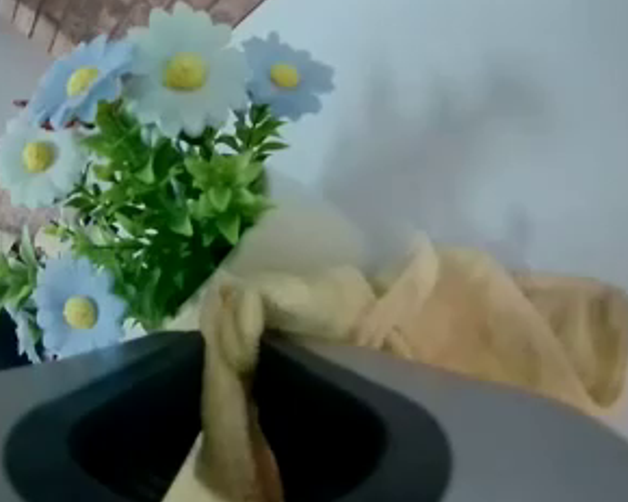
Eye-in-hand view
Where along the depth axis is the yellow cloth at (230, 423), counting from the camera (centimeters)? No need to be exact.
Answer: The yellow cloth at (230, 423) lies at roughly 10 centimeters from the camera.
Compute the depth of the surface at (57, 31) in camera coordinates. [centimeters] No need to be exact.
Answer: The distance from the camera to the surface at (57, 31) is 47 centimeters.
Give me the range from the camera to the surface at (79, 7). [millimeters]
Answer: The surface at (79, 7) is at a depth of 426 millimeters.
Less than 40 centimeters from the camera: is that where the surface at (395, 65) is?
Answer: Yep.
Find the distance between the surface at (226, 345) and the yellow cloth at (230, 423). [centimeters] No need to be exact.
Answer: Going straight from the surface at (226, 345) to the yellow cloth at (230, 423) covers 3 centimeters.
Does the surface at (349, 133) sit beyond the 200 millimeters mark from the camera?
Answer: Yep.
